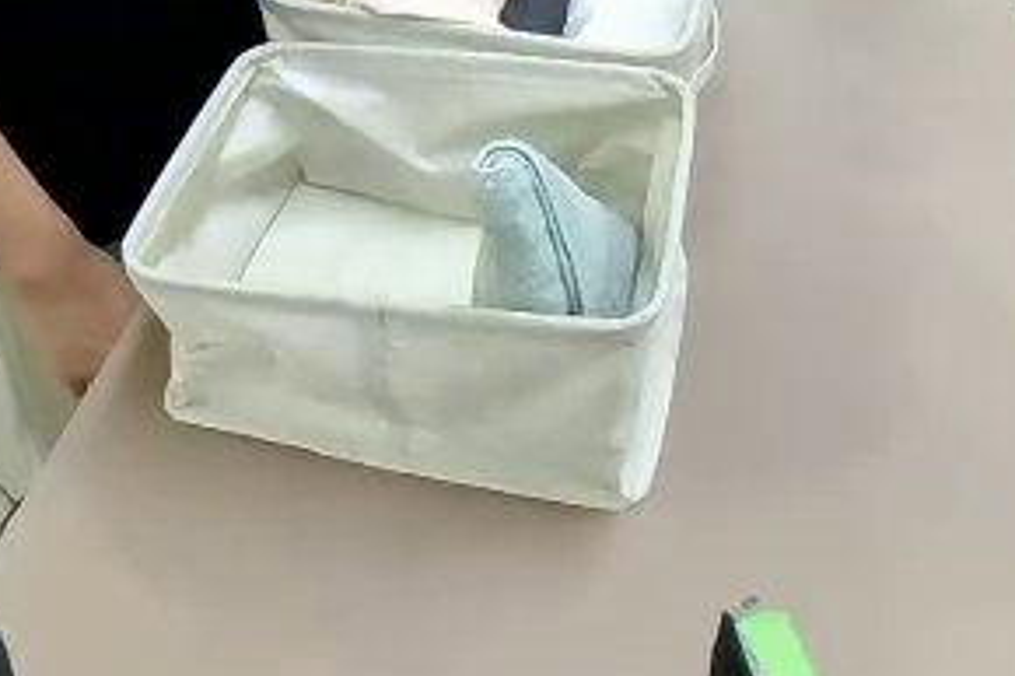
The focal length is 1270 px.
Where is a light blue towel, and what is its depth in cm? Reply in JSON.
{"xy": [558, 257], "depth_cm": 58.4}
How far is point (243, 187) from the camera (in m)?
0.803
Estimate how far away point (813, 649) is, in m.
0.596
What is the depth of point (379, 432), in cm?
67.3
